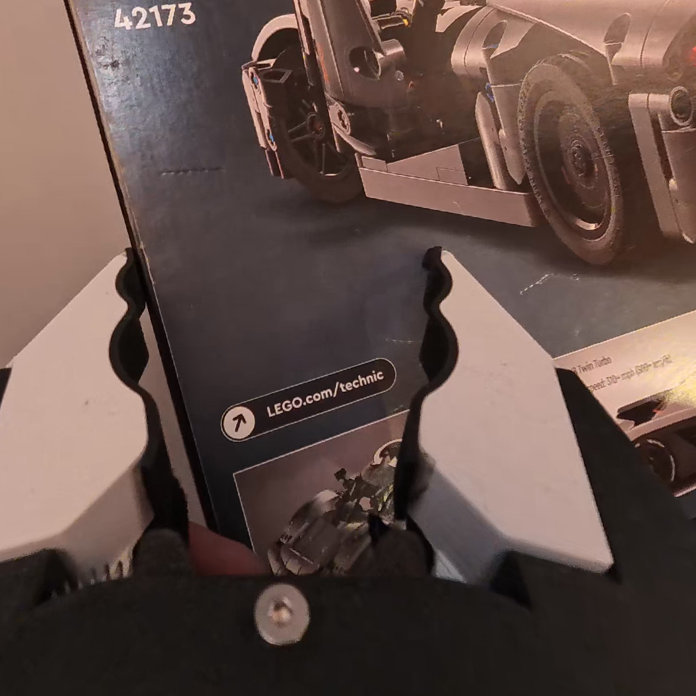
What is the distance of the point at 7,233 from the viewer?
161 millimetres

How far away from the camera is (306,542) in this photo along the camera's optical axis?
139mm

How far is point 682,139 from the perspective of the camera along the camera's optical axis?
178mm

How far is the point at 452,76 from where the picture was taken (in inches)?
5.63

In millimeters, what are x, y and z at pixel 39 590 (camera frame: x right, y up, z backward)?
(-38, -29, -54)

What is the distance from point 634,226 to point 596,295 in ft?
0.097

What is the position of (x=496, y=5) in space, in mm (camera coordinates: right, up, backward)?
(48, 114, -146)

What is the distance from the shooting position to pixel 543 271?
161 millimetres

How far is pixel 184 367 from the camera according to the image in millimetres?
122

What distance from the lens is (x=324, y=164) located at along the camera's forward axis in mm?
131

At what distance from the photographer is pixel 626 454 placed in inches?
3.16

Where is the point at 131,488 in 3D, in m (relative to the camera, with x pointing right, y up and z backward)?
(-0.033, -0.020, -0.066)

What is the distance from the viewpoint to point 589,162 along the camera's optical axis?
164 millimetres
